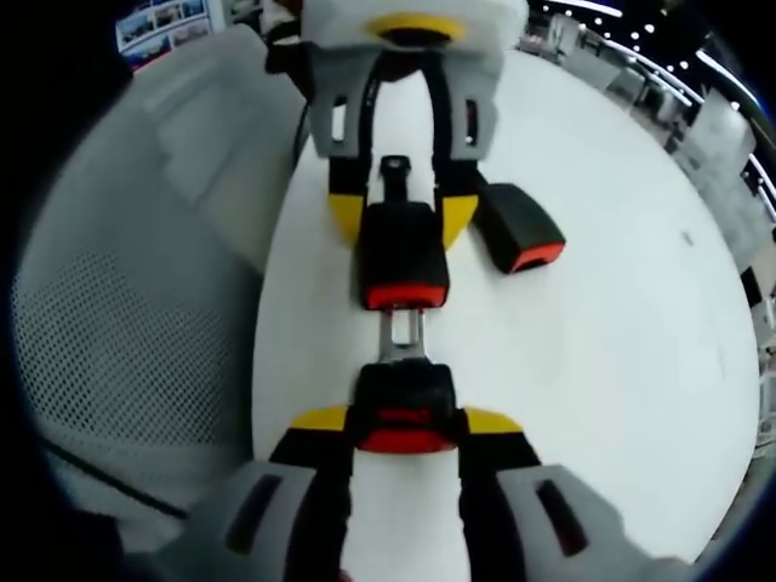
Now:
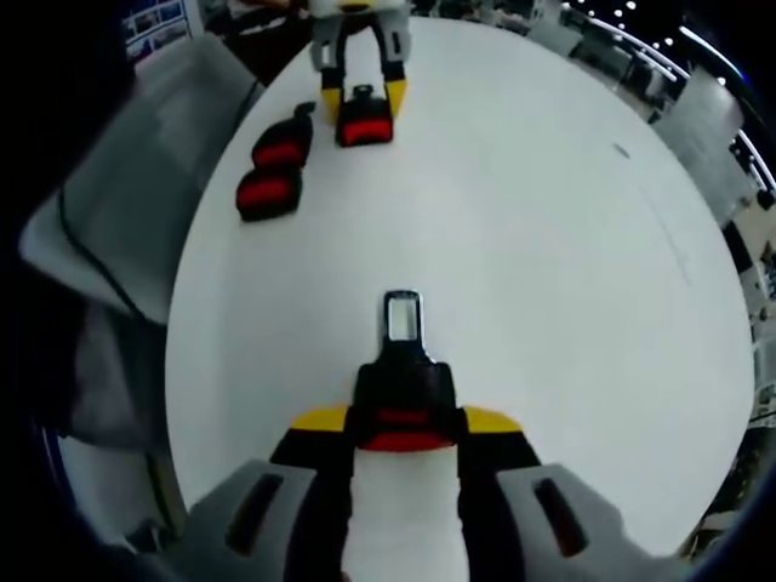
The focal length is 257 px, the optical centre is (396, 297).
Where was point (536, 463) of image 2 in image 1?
on the gripper
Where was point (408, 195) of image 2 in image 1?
[568, 364]
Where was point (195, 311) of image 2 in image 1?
hidden
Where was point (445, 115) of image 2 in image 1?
[572, 216]
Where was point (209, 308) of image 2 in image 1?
hidden
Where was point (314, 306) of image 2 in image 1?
hidden
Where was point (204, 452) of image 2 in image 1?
out of view
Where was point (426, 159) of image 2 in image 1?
[576, 301]
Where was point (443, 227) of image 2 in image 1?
[595, 403]
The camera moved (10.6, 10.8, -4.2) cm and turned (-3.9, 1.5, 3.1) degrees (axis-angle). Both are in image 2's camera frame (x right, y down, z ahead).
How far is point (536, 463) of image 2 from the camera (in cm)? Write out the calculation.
Match in image 1: it moves with the camera, so can't triangulate
Depth by eye ≈ 5.7 cm
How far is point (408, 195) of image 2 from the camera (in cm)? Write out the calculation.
Match in image 1: (568, 364)
Lens distortion: too large to triangulate
Depth by eye ≈ 18.9 cm
